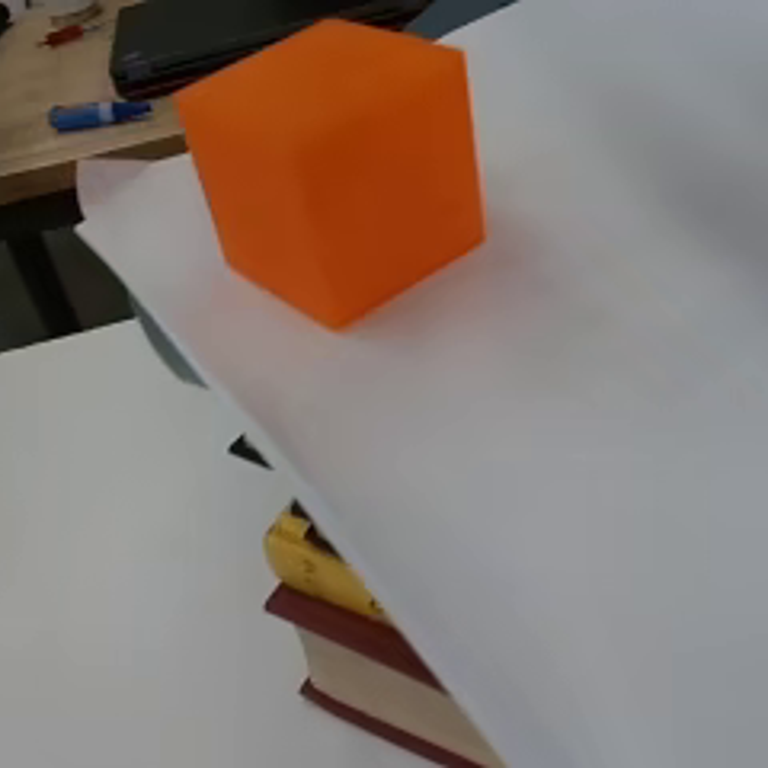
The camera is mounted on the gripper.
How wide do my fingers need to spread to hold the cube at 331,158?
1. 94 millimeters 2. 54 millimeters
2
Tell me the distance from the viewpoint to the paper at 520,481.
1. 150 millimeters 2. 94 millimeters 3. 240 millimeters
1
